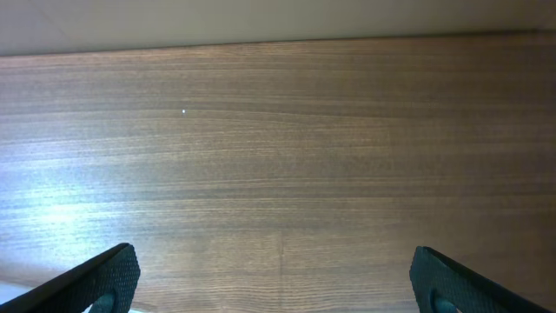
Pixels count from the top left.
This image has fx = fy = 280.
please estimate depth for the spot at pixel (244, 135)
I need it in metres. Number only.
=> 0.411
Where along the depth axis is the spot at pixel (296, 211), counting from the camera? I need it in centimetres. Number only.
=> 38.7
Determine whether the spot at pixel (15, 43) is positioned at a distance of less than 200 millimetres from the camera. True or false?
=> False
